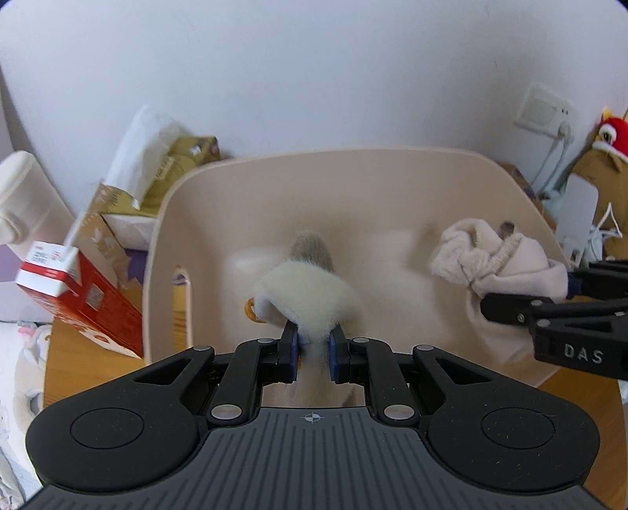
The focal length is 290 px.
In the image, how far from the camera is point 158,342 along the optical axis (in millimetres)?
142

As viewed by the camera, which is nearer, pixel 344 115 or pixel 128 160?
pixel 128 160

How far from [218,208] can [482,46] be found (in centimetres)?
44.0

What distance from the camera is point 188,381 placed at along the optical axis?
0.229 feet

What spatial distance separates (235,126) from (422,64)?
0.917ft

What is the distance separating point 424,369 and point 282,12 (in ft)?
1.193

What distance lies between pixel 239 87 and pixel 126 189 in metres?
0.195

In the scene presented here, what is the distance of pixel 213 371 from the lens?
87 mm

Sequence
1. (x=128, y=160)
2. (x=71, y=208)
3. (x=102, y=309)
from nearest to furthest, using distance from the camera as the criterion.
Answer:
1. (x=102, y=309)
2. (x=128, y=160)
3. (x=71, y=208)

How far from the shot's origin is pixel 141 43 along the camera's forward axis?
0.762ft

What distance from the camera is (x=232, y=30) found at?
10.01 inches

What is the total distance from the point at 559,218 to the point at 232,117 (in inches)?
18.72

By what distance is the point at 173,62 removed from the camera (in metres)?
0.267

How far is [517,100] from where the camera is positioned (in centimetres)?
37.8

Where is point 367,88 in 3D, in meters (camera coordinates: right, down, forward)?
(0.078, -0.233, 0.353)

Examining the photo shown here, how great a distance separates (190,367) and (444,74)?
0.466 meters

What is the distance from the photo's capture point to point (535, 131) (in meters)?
0.438

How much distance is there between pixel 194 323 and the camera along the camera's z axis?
214mm

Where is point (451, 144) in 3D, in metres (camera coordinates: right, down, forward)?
(0.254, -0.200, 0.455)

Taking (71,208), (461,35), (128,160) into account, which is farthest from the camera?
(71,208)

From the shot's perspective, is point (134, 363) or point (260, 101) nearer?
point (134, 363)

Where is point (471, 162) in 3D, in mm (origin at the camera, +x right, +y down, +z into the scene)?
(165, -95, 257)
